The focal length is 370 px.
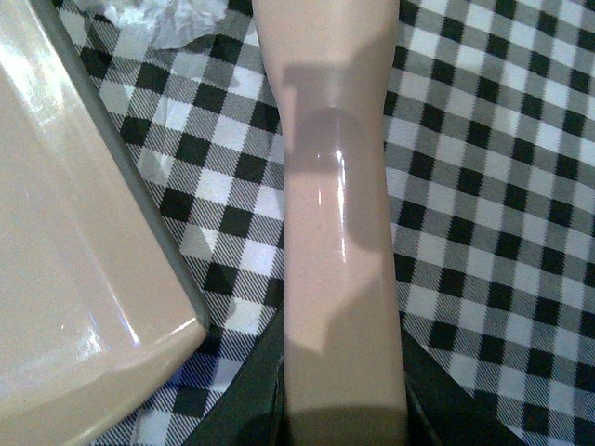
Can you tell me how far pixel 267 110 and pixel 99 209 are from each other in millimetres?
63

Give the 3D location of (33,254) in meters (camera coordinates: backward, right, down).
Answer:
(-0.113, -0.081, 0.008)

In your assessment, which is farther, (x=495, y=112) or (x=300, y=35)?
(x=495, y=112)

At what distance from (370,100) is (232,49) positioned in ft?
0.223

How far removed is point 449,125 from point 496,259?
54mm

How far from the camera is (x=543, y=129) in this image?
151 mm

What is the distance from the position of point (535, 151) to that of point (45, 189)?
178mm

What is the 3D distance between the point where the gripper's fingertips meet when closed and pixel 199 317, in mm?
39

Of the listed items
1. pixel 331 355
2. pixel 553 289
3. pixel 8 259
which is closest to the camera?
pixel 331 355

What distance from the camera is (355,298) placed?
71mm

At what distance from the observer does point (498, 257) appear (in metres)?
0.141

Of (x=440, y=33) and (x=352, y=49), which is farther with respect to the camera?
(x=440, y=33)

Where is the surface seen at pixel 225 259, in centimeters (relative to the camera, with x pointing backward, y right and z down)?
(-12.2, -2.4, 1.1)

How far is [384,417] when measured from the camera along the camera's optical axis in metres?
0.066

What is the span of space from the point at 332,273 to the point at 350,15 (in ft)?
0.194

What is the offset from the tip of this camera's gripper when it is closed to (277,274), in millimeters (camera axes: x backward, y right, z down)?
(-23, -15, -7)

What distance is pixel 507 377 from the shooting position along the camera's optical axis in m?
0.136

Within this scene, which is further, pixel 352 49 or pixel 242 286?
pixel 242 286

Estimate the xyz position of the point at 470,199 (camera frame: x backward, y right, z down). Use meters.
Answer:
(-0.141, 0.066, -0.011)

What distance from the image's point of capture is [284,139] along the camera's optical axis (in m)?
0.085

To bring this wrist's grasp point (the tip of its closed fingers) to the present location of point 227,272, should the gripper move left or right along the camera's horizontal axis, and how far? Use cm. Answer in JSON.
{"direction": "left", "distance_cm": 3.1}

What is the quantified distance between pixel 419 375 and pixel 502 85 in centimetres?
13.1

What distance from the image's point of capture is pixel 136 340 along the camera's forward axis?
0.357ft

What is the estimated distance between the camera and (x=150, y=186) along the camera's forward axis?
0.119m

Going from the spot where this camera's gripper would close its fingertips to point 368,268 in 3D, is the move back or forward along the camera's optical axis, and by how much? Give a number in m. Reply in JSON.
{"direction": "back", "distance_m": 0.028}

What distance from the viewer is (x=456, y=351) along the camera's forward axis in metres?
0.133

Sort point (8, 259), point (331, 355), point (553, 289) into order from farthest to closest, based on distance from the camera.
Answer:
point (553, 289)
point (8, 259)
point (331, 355)
